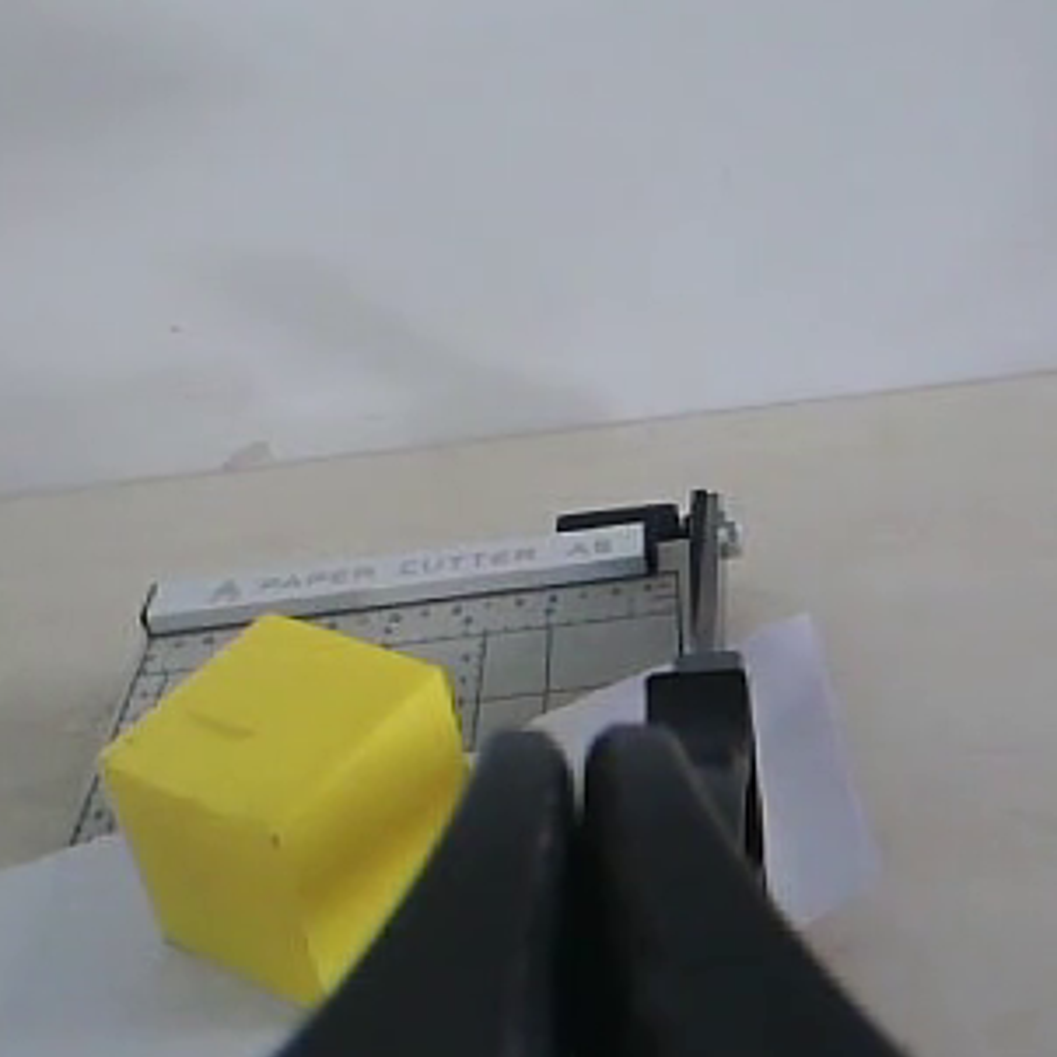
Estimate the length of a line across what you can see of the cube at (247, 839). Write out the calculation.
Real size ≈ 8.4 cm
Endpoints: (193, 949), (348, 639)
Size in pixels = √((348 − 193)² + (949 − 639)²) = 347 px
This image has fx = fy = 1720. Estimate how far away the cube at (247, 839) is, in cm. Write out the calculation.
Depth = focal length × real size / size in pixels = 1720 × 8.4 / 347 = 41.6 cm
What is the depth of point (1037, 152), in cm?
62.3
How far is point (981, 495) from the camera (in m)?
0.609
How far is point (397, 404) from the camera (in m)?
0.699
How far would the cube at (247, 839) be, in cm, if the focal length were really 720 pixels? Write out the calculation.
Depth = focal length × real size / size in pixels = 720 × 8.4 / 347 = 17.4 cm
